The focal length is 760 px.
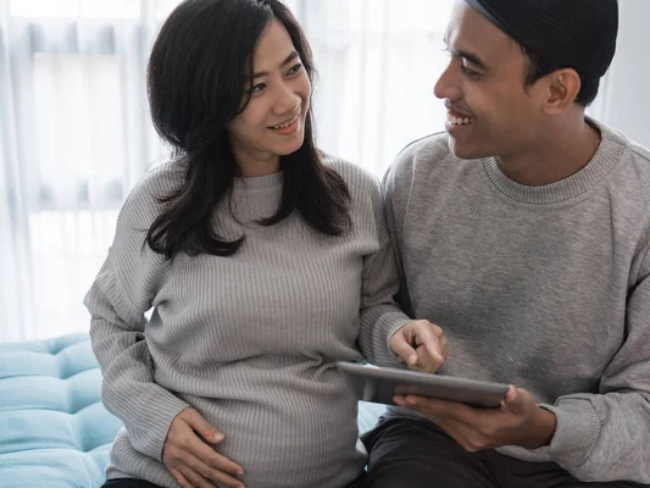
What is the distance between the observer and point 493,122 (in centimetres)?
123

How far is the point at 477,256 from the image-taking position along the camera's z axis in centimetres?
136

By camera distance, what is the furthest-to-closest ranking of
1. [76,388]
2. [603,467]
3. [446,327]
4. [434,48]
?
[434,48], [76,388], [446,327], [603,467]

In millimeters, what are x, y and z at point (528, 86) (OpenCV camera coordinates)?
(320, -248, 1200)

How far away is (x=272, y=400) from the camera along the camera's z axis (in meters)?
1.23

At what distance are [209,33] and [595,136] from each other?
2.19 ft

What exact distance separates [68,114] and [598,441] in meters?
1.99

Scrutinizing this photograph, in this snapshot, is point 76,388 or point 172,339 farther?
point 76,388

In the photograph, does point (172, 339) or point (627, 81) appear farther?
point (627, 81)

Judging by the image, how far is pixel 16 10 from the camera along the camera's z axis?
237 centimetres

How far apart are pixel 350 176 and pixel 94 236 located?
147 cm

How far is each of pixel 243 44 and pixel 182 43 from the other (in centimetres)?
10

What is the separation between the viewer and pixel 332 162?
55.3 inches

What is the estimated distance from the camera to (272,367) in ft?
4.13

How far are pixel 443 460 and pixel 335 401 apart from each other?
21 cm

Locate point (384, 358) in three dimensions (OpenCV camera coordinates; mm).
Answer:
(104, 199, 1332)

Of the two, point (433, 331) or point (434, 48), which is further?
point (434, 48)

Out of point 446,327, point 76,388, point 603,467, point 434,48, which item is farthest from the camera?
point 434,48

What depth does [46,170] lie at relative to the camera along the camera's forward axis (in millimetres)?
2556

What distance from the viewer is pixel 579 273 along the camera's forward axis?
125cm

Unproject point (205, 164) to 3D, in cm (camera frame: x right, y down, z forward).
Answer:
(-21, -14, 131)

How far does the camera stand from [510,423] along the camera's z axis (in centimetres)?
109

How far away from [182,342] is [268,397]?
18 cm
